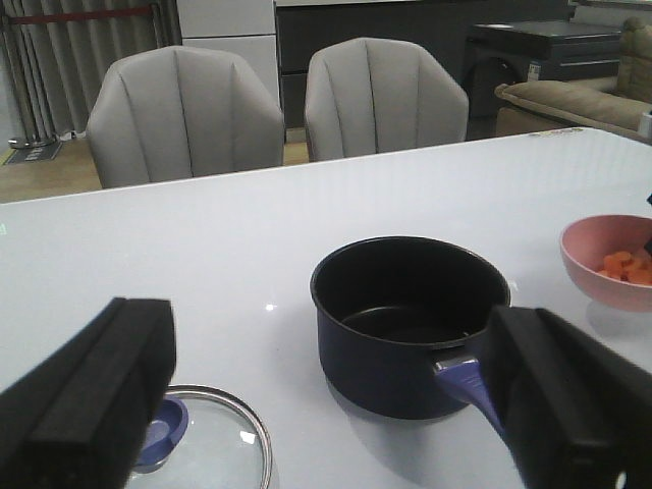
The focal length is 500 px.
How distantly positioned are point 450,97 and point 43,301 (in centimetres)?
114.5

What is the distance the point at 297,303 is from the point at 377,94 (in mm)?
1006

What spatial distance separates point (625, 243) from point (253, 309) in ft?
1.354

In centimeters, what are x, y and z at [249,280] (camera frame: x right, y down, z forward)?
(-9.4, 6.9, 61.1)

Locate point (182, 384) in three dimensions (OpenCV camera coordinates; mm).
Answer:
(-131, 146, 459)

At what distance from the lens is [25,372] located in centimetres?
48.1

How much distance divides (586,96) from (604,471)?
1793 mm

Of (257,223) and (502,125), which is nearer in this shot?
(257,223)

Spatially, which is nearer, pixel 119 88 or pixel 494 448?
pixel 494 448

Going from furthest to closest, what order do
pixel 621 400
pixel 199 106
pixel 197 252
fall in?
1. pixel 199 106
2. pixel 197 252
3. pixel 621 400

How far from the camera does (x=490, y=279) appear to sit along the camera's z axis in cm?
44.7

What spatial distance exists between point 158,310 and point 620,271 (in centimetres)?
54.4

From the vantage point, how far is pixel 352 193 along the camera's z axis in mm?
843

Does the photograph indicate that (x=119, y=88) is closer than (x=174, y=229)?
No

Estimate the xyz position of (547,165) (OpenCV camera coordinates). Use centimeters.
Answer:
(40.9, -10.8, 93.5)

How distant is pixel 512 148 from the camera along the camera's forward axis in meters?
1.027

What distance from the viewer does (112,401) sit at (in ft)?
0.258

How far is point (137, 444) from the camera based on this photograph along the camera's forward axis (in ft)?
0.294

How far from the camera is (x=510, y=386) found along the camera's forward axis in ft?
0.307

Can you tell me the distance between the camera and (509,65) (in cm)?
214.7

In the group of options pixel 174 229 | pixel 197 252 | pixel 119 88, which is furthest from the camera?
pixel 119 88

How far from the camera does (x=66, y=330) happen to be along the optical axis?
0.536m

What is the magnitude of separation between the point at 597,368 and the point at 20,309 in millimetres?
629
